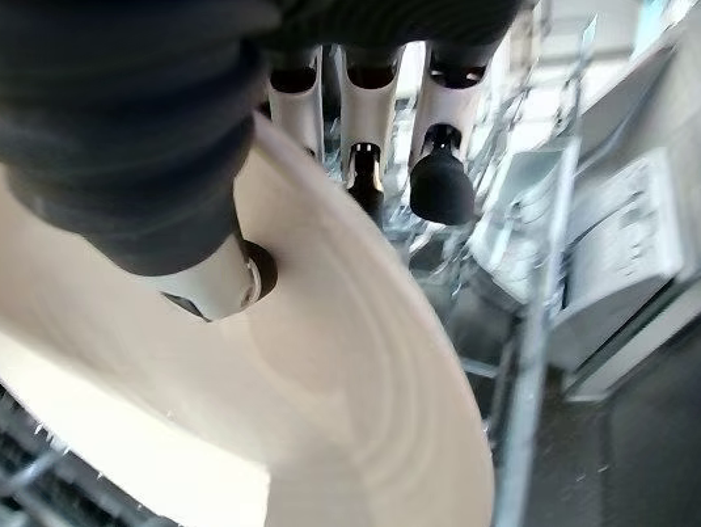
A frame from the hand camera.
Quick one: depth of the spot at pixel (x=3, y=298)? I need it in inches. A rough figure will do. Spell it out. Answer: six inches
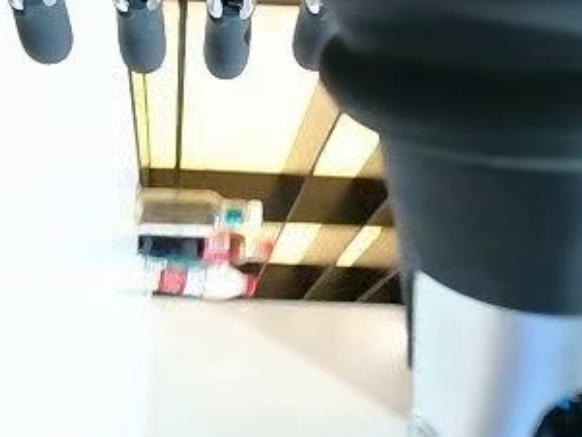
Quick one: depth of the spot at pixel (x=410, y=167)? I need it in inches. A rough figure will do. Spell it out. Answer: three inches
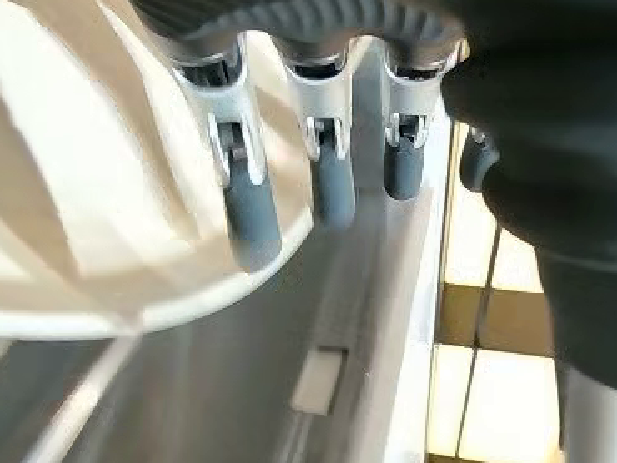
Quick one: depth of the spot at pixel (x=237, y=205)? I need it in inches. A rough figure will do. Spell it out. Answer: six inches
